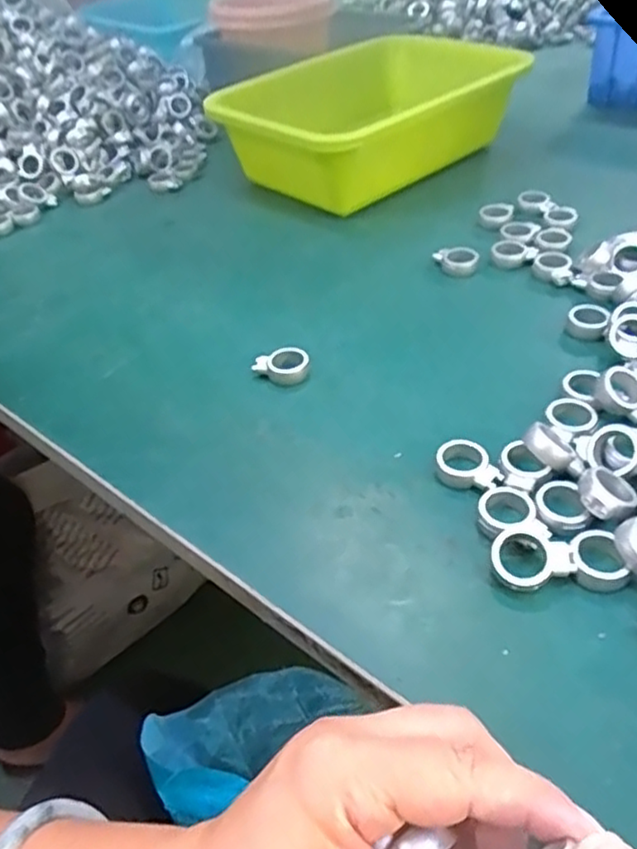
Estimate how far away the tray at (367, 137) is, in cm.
61.3
